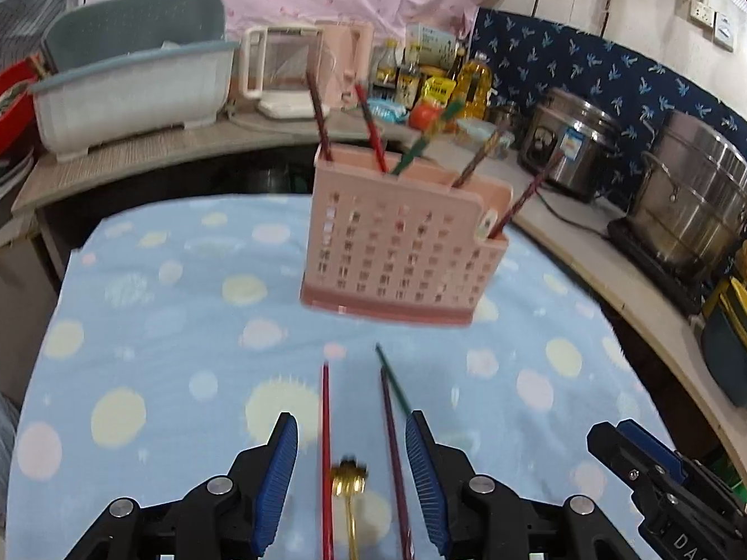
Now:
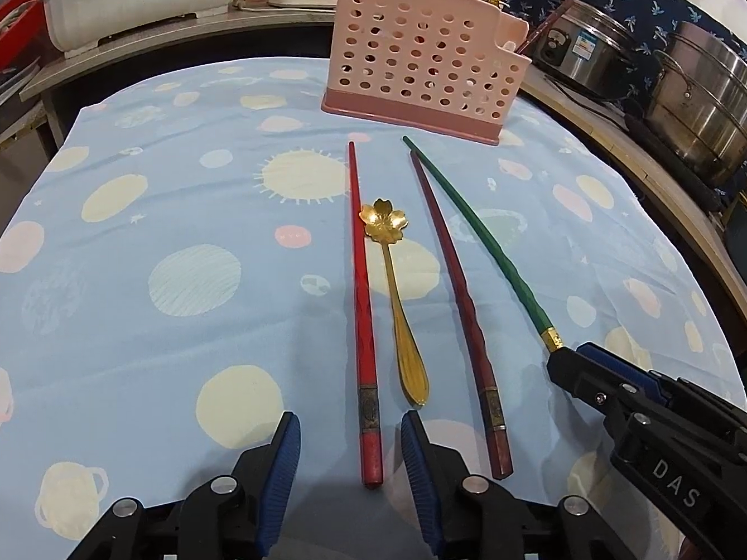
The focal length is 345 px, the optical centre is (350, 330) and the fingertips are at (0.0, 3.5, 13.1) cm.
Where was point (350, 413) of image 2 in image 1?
out of view
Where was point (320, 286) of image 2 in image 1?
[297, 542]
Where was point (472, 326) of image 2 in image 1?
out of view
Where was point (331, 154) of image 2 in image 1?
[307, 381]
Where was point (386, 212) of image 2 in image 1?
[350, 476]
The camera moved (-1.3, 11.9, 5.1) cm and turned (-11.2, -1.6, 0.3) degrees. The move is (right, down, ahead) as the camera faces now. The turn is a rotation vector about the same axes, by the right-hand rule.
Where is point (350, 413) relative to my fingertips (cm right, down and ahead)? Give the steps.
Match in image 1: out of view, so can't triangulate
Estimated depth: about 13.3 cm
Right of the camera = (x - centre x) * depth / focal length = (350 - 350) * 13.3 / 345 = 0.0 cm
Down from the camera = (y - centre y) * depth / focal length = (413 - 330) * 13.3 / 345 = 3.2 cm
Offset = (right, down, depth) - fingertips = (0.0, 3.2, 13.3) - (0.0, 3.5, 13.1) = (0.0, -0.3, 0.2) cm
Between the fingers? yes
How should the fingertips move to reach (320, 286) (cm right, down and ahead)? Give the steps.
Match in image 1: (297, 542)
Lens distortion: too large to triangulate
Estimated depth: about 16.4 cm
Right of the camera = (x - centre x) * depth / focal length = (320 - 350) * 16.4 / 345 = -1.4 cm
Down from the camera = (y - centre y) * depth / focal length = (286 - 330) * 16.4 / 345 = -2.1 cm
Offset = (right, down, depth) - fingertips = (-1.4, -2.1, 16.4) - (0.0, 3.5, 13.1) = (-1.4, -5.6, 3.3) cm
Between the fingers? no
